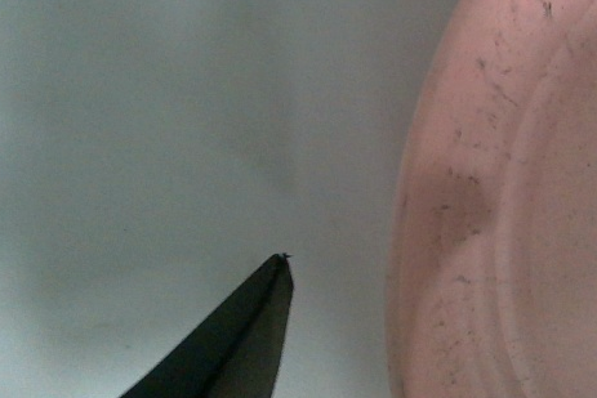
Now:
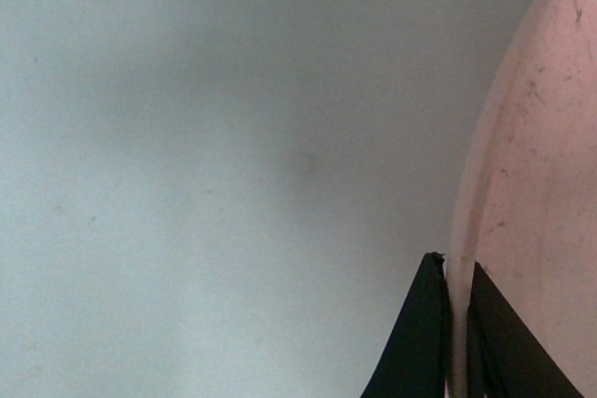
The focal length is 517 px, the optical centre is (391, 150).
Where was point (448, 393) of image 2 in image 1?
on the gripper
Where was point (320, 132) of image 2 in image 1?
[301, 198]
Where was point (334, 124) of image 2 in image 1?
[321, 185]
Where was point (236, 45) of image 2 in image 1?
[163, 86]
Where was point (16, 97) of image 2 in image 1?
out of view
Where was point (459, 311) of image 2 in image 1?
on the gripper
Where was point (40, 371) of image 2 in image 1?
out of view
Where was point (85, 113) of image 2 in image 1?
out of view
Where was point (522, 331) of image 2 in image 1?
on the gripper
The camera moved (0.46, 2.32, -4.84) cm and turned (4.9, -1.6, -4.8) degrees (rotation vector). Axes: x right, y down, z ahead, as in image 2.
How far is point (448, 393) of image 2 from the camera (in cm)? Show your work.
Match in image 1: it moves with the camera, so can't triangulate
Depth by eye ~ 8.7 cm
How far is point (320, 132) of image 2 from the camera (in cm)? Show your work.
Match in image 1: (301, 198)
Lens distortion: small
Without the rotation = (301, 198) rotated by (-4.9, 1.6, 4.8) degrees = (309, 235)
Parallax in y = 235 - 132 = 103 px
Pixels from centre = 235 - 150 = 85 px
Depth = (focal length * move down - pixels from centre * move ahead) / parallax = (517 * 2.32 - 85 * (-4.84)) / 103 = (1199.44 - (-411.4)) / 103 = 1610.84 / 103 = 15.6 cm
